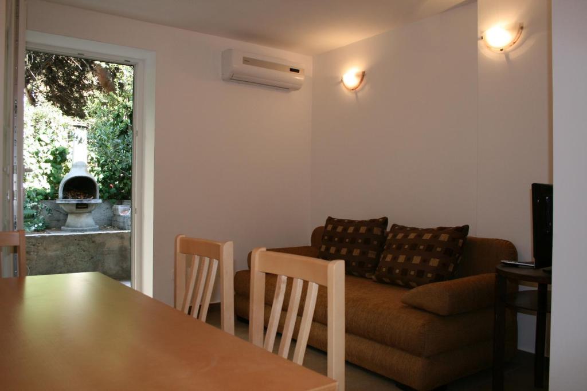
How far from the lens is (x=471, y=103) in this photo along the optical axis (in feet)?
11.8

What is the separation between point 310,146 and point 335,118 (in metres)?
0.45

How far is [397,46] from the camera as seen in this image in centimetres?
422

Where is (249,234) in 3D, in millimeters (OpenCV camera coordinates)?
(-426, 374, 4754)

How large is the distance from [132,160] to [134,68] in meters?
0.82

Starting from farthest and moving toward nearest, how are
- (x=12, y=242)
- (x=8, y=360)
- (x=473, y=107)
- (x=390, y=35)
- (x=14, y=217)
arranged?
(x=390, y=35), (x=473, y=107), (x=14, y=217), (x=12, y=242), (x=8, y=360)

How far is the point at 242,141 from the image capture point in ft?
15.5

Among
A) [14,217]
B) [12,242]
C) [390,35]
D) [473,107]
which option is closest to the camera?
[12,242]

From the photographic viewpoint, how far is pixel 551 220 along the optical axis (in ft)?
7.81

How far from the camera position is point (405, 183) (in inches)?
163

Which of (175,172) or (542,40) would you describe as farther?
(175,172)

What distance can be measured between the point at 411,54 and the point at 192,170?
2.13 meters

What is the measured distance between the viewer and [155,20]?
4145 mm

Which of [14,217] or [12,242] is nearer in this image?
[12,242]

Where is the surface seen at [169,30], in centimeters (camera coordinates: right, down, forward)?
(-107, -144, 430)

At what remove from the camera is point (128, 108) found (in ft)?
14.4

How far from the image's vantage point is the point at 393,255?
11.5 ft

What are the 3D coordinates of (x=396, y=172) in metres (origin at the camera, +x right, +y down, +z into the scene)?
(0.88, -0.20, 4.22)

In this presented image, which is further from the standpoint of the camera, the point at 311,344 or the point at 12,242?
the point at 311,344

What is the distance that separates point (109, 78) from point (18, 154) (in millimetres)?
1470

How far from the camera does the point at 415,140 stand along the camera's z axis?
4051mm

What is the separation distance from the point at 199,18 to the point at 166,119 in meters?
0.89

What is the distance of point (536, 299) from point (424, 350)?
698 millimetres
